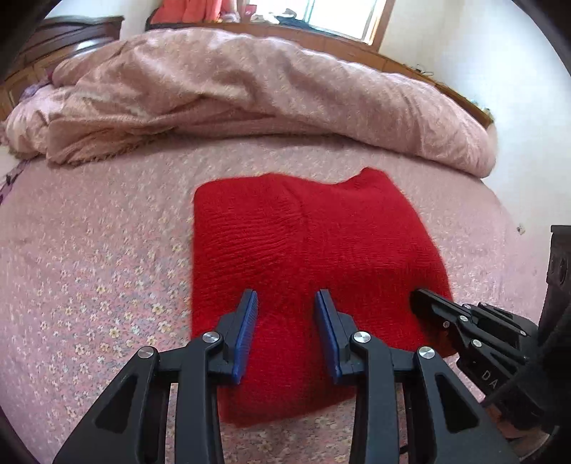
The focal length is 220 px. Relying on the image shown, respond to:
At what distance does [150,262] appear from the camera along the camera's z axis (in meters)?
0.190

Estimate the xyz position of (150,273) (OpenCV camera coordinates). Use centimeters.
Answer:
(-13.2, 3.3, 18.3)

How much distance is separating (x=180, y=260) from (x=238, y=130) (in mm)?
242

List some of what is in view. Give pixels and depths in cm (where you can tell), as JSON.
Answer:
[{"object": "pink flowered bedspread", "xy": [89, 268]}, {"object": "bunched pink duvet", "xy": [249, 100], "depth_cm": 28.0}, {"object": "white wall", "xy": [517, 160]}, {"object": "red knitted garment", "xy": [306, 250], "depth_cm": 14.7}]

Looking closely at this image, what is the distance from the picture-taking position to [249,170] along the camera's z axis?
0.977 ft

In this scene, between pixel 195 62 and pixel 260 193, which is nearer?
pixel 260 193

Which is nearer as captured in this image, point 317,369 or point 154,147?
point 317,369

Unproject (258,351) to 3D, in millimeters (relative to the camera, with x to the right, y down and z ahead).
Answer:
(-15, 63, 110)

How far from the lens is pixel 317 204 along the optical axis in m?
0.180

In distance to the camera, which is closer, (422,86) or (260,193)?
(260,193)

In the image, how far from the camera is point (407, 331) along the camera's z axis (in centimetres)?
12.9

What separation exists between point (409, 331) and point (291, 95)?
1.144 ft

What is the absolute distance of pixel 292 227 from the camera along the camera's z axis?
0.159 metres

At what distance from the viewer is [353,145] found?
407 mm

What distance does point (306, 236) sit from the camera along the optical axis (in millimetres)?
155

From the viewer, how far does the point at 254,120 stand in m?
0.320

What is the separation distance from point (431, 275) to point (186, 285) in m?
0.216

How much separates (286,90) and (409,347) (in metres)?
0.363
